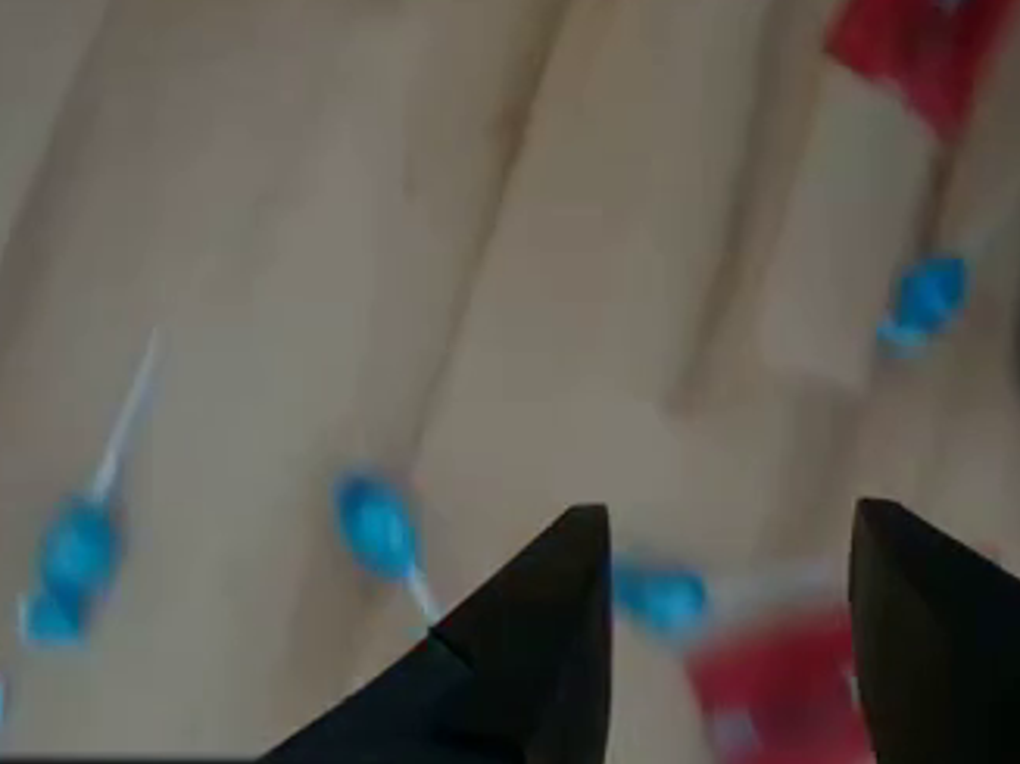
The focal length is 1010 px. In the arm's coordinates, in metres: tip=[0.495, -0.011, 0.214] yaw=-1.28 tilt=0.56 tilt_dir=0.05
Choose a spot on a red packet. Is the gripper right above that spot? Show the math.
Red packet: pixel (931, 4)
Spot straight below the gripper: (542, 547)
Error right in the picture ≈ 0.137 m
Error up in the picture ≈ 0.195 m
Picture right, in the arm's axes = (cos(yaw), sin(yaw)) = (cos(-1.28), sin(-1.28)) = (0.287, -0.958)
Picture up, in the arm's axes = (-sin(yaw), cos(yaw)) = (0.958, 0.287)
Move = error right × picture right + error up × picture up = 0.137 × (0.287, -0.958) + 0.195 × (0.958, 0.287) = (0.226, -0.075) m
New position = tip + move = (0.495, -0.011) + (0.226, -0.075) = (0.721, -0.086) m
Length of the move = √(0.226² + (-0.075)²) = 0.238 m
Lined up (within 0.02 m)? 0.238 ≥ 0.02, so no
